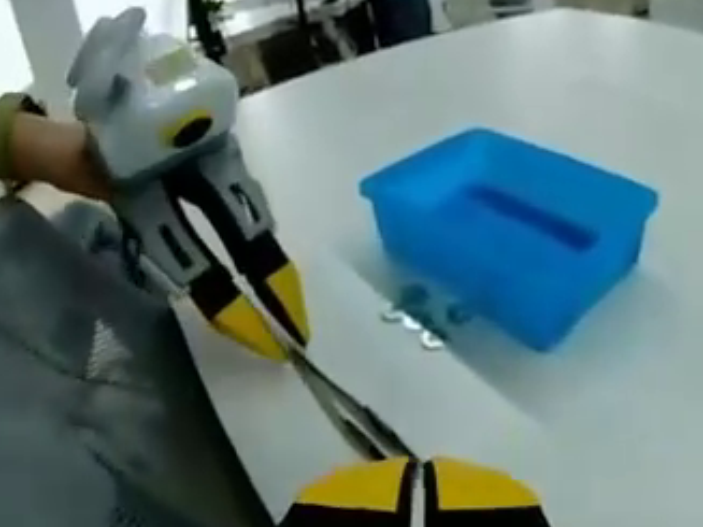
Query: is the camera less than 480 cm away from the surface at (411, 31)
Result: Yes.
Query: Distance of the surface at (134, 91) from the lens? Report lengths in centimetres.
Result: Maybe 17.8 cm.
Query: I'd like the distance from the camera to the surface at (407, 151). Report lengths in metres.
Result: Maybe 0.460 m.
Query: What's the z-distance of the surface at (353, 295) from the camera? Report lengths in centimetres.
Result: The depth is 30.7 cm.
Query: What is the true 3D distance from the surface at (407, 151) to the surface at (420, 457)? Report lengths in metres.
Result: About 0.331 m, straight-line.
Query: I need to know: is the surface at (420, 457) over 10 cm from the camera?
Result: Yes.
